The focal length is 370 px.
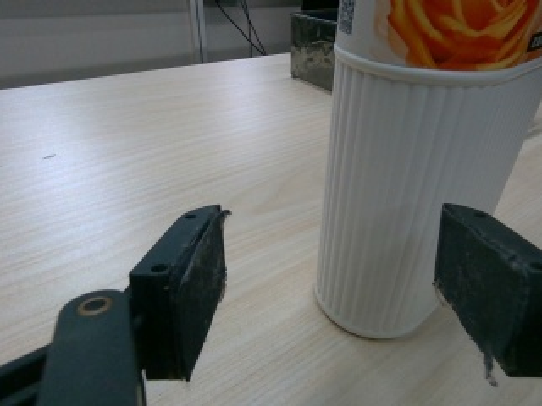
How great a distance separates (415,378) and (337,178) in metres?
0.090

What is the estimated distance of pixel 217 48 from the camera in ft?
5.369

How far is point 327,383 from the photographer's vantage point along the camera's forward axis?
0.149 m

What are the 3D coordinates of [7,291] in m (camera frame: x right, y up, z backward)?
(-0.132, -0.045, -0.196)

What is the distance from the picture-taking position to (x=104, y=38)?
1.366 metres

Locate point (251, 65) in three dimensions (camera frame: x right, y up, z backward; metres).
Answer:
(-0.031, 0.229, -0.614)

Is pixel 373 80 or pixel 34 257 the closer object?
pixel 373 80

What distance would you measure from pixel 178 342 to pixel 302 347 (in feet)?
0.343

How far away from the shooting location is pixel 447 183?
123mm

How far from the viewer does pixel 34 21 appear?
4.079 feet

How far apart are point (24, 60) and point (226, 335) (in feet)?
4.784

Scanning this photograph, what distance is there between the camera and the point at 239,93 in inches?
18.94

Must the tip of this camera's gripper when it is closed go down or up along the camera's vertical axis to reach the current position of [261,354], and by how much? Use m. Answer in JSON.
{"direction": "down", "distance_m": 0.059}

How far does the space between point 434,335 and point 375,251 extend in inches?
2.42

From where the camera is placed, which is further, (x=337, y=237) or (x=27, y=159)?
(x=27, y=159)

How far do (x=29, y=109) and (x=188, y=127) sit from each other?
19.0 cm

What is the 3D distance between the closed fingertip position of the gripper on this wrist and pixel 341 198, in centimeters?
3.3

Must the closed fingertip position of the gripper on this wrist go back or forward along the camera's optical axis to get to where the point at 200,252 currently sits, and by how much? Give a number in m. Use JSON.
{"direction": "back", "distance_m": 0.029}

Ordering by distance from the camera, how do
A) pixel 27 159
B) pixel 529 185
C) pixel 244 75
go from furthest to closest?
1. pixel 244 75
2. pixel 27 159
3. pixel 529 185

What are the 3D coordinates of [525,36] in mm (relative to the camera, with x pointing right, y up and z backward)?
(75, 49, -101)

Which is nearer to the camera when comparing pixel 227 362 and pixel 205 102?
pixel 227 362

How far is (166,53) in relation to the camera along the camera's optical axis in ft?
4.960

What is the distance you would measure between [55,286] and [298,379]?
13.4 centimetres

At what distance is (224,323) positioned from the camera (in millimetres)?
176

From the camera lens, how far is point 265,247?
221mm

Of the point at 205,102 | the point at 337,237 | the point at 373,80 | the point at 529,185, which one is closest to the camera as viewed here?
the point at 373,80

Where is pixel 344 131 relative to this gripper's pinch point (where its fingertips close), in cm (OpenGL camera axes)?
(0.7, 3.3, -1.9)
